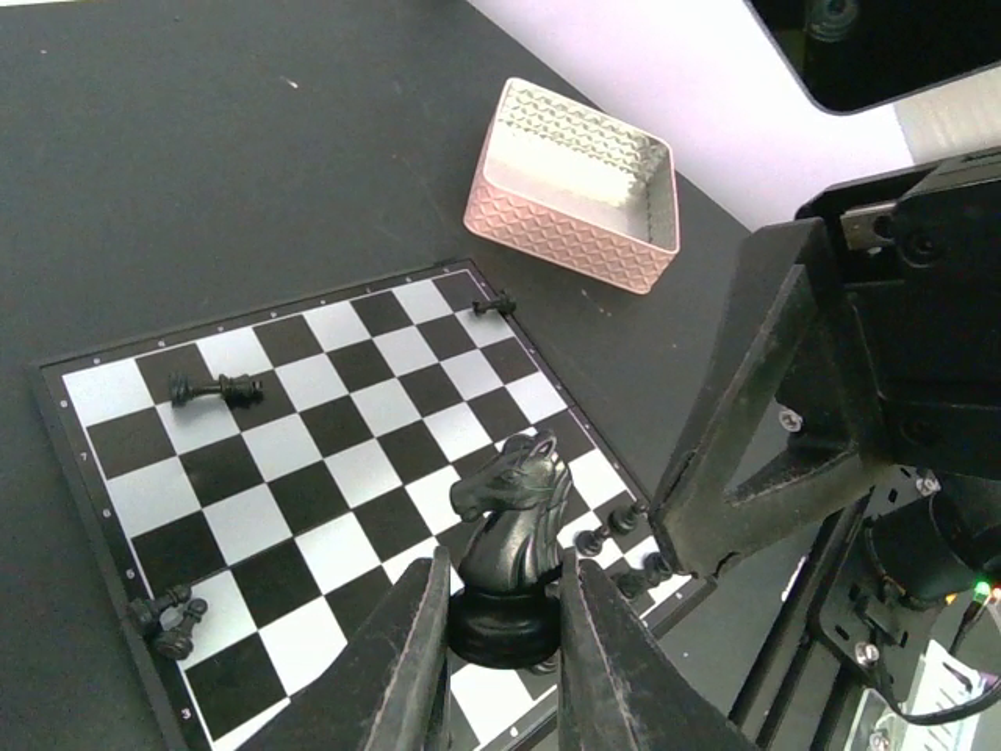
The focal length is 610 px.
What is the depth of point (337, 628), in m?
0.28
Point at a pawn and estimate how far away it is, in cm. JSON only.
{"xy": [175, 642], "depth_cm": 24.6}
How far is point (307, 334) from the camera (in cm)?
36.6
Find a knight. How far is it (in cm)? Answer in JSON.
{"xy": [505, 614], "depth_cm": 7.2}
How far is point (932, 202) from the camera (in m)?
0.12
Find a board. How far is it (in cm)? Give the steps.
Pixel: (290, 504)
Endpoints: (103, 570), (569, 397)
Span in the image = sqrt((569 - 103)^2 + (570 - 397)^2) = 497 px
Actual span ≈ 27.1 cm
Distance = focal length * actual span / span in the image = 610 * 27.1 / 497 = 33.3 cm
